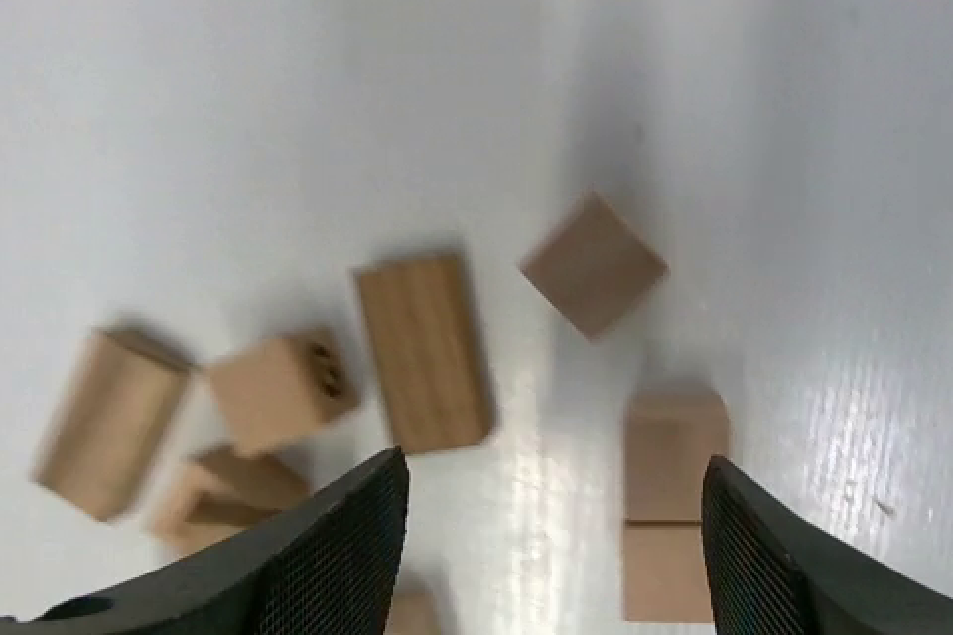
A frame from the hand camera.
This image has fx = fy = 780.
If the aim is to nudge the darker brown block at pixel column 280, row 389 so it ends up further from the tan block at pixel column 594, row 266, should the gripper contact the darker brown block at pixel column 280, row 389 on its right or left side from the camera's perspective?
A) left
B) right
B
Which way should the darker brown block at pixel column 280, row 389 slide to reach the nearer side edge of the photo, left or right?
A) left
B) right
A
